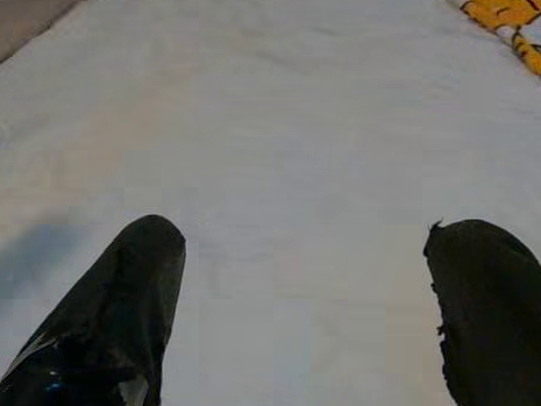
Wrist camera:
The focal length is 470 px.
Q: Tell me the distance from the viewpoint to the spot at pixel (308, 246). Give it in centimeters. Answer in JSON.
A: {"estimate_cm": 35.2}
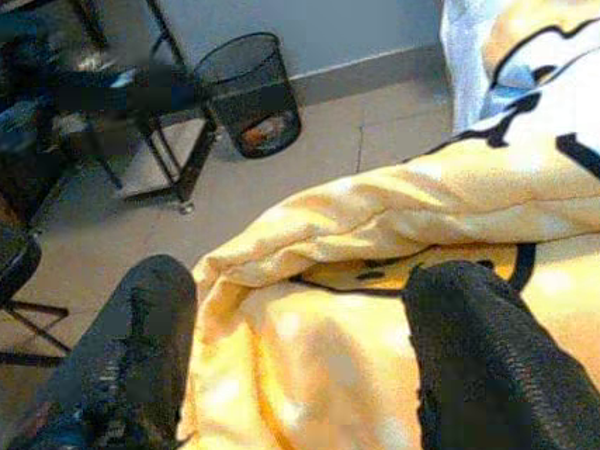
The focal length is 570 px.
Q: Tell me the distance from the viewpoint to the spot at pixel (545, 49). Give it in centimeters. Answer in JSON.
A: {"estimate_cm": 31.2}
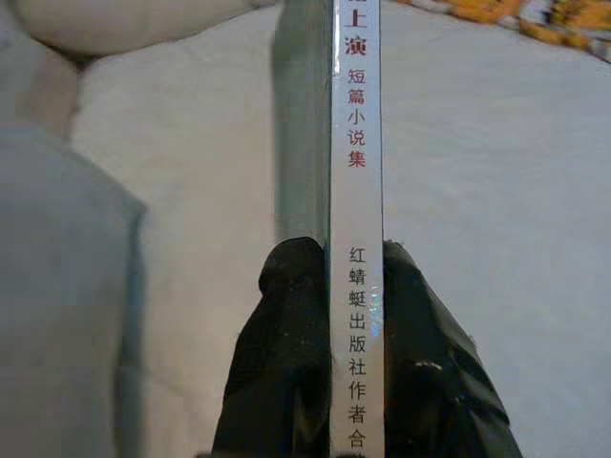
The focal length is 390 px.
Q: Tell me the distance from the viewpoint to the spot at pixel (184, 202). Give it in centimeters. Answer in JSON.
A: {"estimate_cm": 45.4}
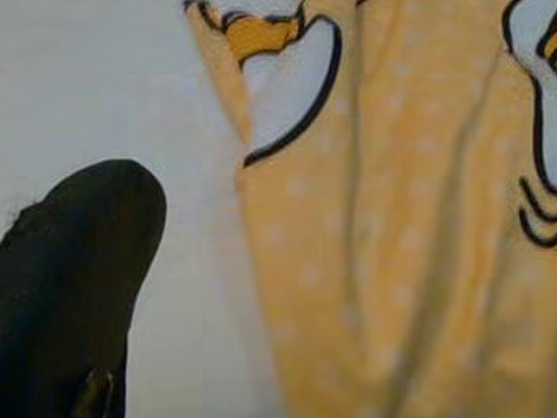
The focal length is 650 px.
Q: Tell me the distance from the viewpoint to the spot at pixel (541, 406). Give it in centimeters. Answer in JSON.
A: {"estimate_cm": 30.3}
